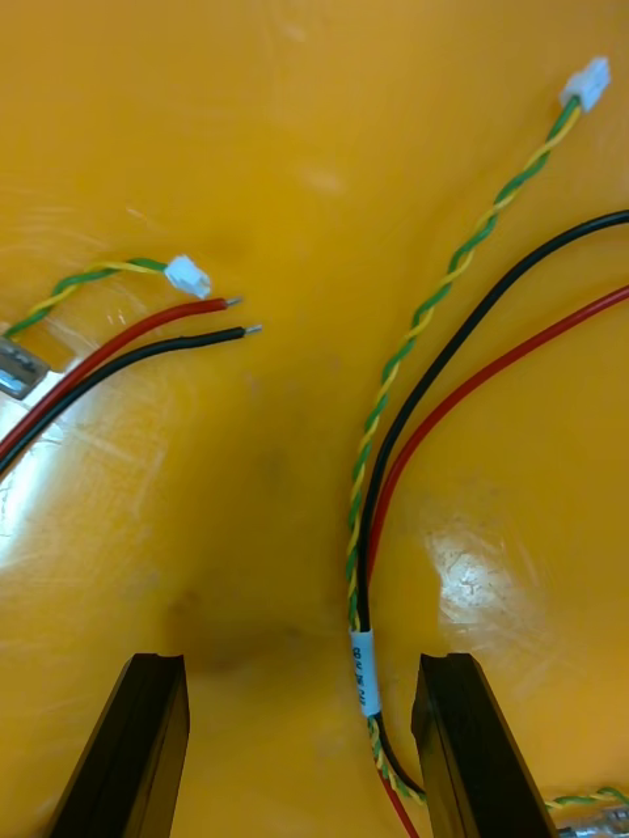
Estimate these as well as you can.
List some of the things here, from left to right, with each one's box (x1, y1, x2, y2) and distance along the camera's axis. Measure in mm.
1. black wire: [0, 327, 246, 477]; 82 mm
2. red wire: [0, 299, 228, 458]; 82 mm
3. green yellow twisted wire: [3, 258, 166, 338]; 79 mm
4. green yellow twisted wire: [346, 97, 621, 808]; 80 mm
5. red wire: [377, 773, 419, 838]; 124 mm
6. green yellow twisted wire: [545, 787, 629, 811]; 128 mm

